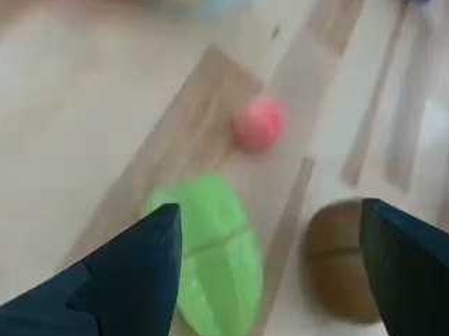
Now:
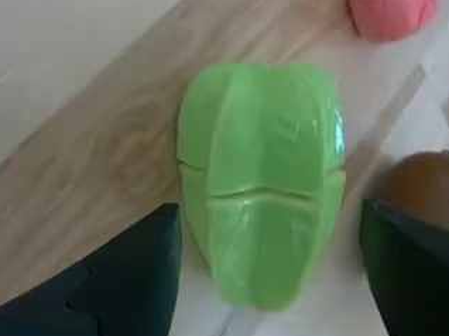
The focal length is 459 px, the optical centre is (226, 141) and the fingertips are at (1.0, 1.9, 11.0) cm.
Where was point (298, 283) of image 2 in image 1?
[243, 303]
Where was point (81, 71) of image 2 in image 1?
[77, 222]
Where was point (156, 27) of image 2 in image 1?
[114, 187]
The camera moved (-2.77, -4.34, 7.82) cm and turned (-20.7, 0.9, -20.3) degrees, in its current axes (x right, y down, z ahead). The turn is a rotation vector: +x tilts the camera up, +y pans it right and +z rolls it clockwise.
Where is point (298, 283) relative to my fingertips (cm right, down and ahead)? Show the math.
Same point in image 1: (243, 303)
Lens distortion: small
With the camera's turn undone = (243, 303) rotated by (20.7, -0.9, 20.3) degrees = (209, 129)
Parallax in y = 129 - 283 = -154 px
Pixels from centre = 129 - 141 = -12 px
Depth = (focal length * move down - pixels from centre * move ahead) / parallax = (459 * (-4.34) - (-12) * 7.82) / (-154) = (-1992.06 - (-93.84)) / (-154) = -1898.22 / (-154) = 12.3 cm
Right of the camera = (x - centre x) * depth / focal length = (298 - 226) * 12.3 / 459 = 1.9 cm
Down from the camera = (y - centre y) * depth / focal length = (283 - 141) * 12.3 / 459 = 3.8 cm
Offset = (right, down, depth) - fingertips = (1.9, 3.8, 12.3) - (1.0, 1.9, 11.0) = (0.9, 1.9, 1.3) cm
If I closed now, would that point be between the fingertips? no
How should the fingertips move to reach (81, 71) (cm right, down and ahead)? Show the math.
Same point in image 1: (77, 222)
Lens distortion: small
With the camera's turn undone = (77, 222) rotated by (20.7, -0.9, 20.3) degrees = (76, -2)
Parallax in y = -2 - 71 = -73 px
Pixels from centre = -2 - 141 = -143 px
Depth = (focal length * move down - pixels from centre * move ahead) / parallax = (459 * (-4.34) - (-143) * 7.82) / (-73) = (-1992.06 - (-1118.26)) / (-73) = -873.8 / (-73) = 12.0 cm
Right of the camera = (x - centre x) * depth / focal length = (81 - 226) * 12.0 / 459 = -3.8 cm
Down from the camera = (y - centre y) * depth / focal length = (71 - 141) * 12.0 / 459 = -1.8 cm
Offset = (right, down, depth) - fingertips = (-3.8, -1.8, 12.0) - (1.0, 1.9, 11.0) = (-4.8, -3.7, 1.0) cm
If I closed now, would that point be between the fingertips? no
